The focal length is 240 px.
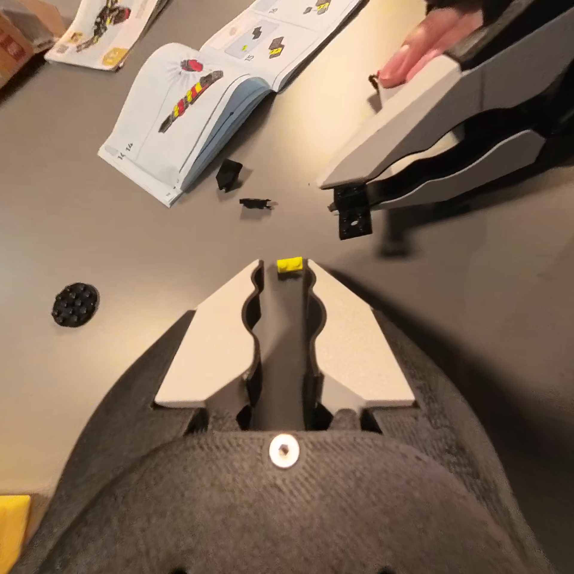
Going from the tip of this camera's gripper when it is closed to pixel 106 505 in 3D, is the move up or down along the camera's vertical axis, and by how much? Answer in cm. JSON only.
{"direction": "down", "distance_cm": 5.4}

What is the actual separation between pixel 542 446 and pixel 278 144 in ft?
0.77

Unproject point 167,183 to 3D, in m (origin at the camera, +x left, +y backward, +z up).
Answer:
(0.095, -0.190, 0.082)

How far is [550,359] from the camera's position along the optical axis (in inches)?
4.76

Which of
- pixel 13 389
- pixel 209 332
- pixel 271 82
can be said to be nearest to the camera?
pixel 209 332

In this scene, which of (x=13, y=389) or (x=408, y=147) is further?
(x=13, y=389)

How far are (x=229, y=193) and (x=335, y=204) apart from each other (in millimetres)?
93

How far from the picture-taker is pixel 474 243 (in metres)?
0.14

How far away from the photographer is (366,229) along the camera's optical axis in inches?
4.68

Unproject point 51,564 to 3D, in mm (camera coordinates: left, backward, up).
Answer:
(37, -38, -44)

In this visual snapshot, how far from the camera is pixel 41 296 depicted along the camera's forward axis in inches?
7.07

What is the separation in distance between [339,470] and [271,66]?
10.91 inches

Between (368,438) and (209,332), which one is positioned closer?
(368,438)

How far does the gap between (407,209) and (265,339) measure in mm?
123

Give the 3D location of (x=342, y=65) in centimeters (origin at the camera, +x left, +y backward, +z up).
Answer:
(-4.6, -20.1, 18.4)

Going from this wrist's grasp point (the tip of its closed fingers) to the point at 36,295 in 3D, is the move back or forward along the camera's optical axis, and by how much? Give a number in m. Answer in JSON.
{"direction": "forward", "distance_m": 0.028}

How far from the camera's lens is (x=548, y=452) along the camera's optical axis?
0.11 meters

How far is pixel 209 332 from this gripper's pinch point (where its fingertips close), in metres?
0.08

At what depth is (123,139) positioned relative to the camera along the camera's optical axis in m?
0.21

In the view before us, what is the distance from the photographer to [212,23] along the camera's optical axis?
0.24 m

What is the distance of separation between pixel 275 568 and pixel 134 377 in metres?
0.06

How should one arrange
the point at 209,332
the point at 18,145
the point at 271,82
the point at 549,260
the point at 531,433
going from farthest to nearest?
the point at 18,145 → the point at 271,82 → the point at 549,260 → the point at 531,433 → the point at 209,332

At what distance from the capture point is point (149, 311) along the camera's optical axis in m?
0.16

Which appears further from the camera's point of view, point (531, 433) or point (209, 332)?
point (531, 433)

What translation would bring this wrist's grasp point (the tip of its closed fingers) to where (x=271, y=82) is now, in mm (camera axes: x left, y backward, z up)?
(13, -50, 157)

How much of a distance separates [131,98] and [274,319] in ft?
0.75

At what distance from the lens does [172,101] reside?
190 millimetres
